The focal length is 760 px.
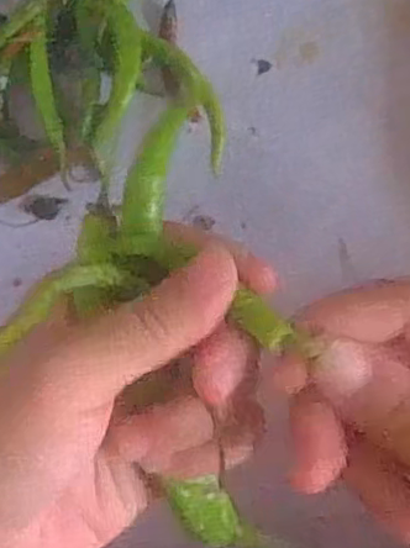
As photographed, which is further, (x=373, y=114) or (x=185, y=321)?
(x=373, y=114)

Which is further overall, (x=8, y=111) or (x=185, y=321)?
(x=8, y=111)

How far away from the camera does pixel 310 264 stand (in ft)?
1.641

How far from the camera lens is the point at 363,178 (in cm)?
49.3

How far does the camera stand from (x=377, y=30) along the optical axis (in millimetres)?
483

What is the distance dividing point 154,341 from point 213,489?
5.8 centimetres

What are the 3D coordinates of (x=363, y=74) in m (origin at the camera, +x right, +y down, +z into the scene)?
(0.102, -0.129, 0.486)

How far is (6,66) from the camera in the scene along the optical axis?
0.469 meters

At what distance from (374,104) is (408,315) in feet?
1.047

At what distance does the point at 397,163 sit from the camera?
19.34 inches

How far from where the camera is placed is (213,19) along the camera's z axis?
0.476 meters

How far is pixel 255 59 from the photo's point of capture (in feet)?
1.582

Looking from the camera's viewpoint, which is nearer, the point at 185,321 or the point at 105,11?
the point at 185,321

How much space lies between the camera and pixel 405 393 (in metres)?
0.196

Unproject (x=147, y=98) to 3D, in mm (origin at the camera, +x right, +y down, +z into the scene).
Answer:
(-37, -114, 478)

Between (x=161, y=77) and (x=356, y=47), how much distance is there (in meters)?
0.127

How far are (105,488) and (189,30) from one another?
0.332m

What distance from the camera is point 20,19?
1.522ft

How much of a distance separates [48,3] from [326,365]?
35.1 cm

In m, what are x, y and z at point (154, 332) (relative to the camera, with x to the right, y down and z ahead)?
(-0.013, 0.015, 0.196)

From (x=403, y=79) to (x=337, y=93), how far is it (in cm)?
4.2
